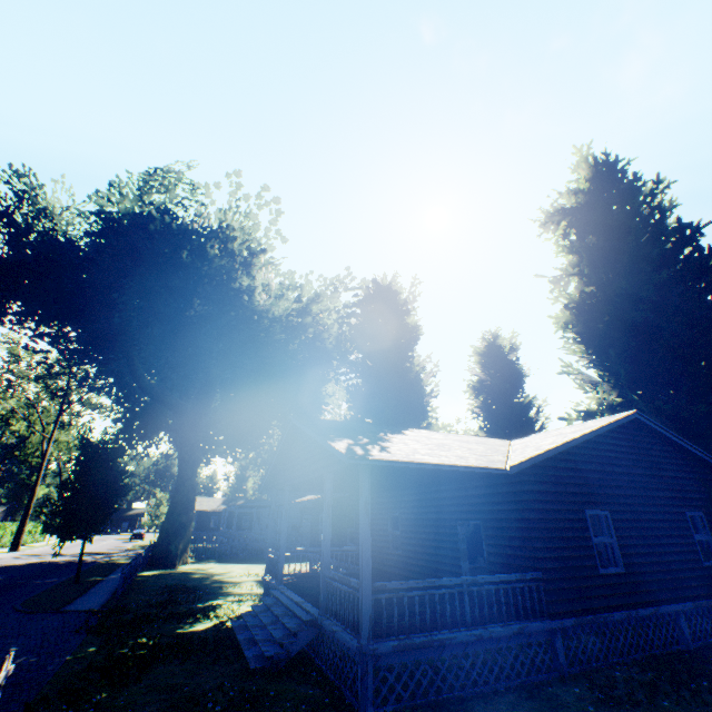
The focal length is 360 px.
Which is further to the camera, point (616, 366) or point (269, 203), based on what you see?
point (269, 203)

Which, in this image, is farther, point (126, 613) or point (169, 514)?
point (169, 514)

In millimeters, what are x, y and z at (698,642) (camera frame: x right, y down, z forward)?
(9895, 8286, 10297)

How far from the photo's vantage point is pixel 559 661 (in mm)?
8266

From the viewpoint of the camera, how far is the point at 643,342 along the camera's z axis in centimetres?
1772

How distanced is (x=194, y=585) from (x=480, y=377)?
78.4ft

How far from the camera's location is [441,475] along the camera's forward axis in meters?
10.8

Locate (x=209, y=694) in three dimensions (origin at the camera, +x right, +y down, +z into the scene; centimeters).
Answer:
(-294, 681, 715)

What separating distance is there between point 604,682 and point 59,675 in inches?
482

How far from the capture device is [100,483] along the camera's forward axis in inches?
773

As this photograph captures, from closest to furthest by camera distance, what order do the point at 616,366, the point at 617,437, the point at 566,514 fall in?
the point at 566,514
the point at 617,437
the point at 616,366

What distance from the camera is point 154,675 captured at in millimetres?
8109

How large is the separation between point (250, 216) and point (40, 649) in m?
26.7

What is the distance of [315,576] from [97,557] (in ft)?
91.1

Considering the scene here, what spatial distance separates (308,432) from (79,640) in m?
8.96

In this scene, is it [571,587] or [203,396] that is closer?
[571,587]

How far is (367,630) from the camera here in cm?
692

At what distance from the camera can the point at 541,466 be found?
407 inches

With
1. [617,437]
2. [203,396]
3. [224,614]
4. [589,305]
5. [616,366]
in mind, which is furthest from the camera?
[203,396]

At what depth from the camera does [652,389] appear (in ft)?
59.4

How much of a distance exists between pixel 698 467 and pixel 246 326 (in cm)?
2819

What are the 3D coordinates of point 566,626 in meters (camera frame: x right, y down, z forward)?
(5.18, 6.66, 8.75)

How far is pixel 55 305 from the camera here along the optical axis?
2459 centimetres
